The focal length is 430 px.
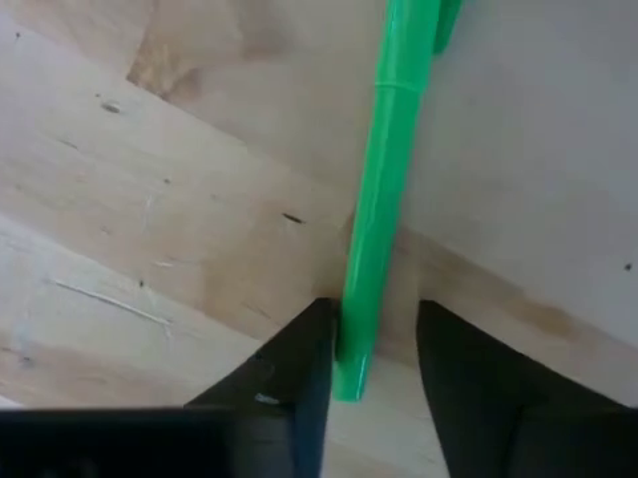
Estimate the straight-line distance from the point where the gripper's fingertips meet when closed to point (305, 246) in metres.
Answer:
0.03

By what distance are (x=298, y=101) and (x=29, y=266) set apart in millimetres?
66

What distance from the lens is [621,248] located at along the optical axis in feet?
0.29

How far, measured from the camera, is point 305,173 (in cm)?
8.8

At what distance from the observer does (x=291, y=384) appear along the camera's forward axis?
6.4cm

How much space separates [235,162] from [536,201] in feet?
0.20

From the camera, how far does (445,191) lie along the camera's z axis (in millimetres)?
88

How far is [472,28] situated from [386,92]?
0.02 meters

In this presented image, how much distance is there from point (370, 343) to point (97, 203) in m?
0.06

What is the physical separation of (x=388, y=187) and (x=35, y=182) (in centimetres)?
7.1

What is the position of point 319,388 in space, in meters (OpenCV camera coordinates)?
(0.000, 0.027, 0.077)

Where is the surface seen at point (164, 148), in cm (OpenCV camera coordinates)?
(-3.1, -1.8, 8.7)

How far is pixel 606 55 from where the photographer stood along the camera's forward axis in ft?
0.27

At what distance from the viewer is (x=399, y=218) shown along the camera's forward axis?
0.292 feet

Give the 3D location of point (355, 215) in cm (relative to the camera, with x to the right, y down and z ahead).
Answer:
(0.8, -0.5, 8.9)

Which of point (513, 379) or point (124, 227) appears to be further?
point (124, 227)

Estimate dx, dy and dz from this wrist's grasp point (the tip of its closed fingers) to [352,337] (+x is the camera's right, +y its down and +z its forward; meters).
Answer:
(-0.007, 0.001, -0.018)

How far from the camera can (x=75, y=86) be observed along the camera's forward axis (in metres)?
0.09

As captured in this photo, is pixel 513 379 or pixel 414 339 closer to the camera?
pixel 513 379

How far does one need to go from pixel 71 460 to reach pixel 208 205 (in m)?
0.06

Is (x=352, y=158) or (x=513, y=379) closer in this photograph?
(x=513, y=379)

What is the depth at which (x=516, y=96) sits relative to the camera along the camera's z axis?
3.29 inches

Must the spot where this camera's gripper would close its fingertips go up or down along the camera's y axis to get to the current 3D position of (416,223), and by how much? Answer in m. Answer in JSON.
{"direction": "up", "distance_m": 0.023}

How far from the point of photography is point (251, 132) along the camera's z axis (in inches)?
3.39

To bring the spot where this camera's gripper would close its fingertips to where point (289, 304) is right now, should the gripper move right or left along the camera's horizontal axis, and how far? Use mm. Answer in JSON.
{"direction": "left", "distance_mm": 21}
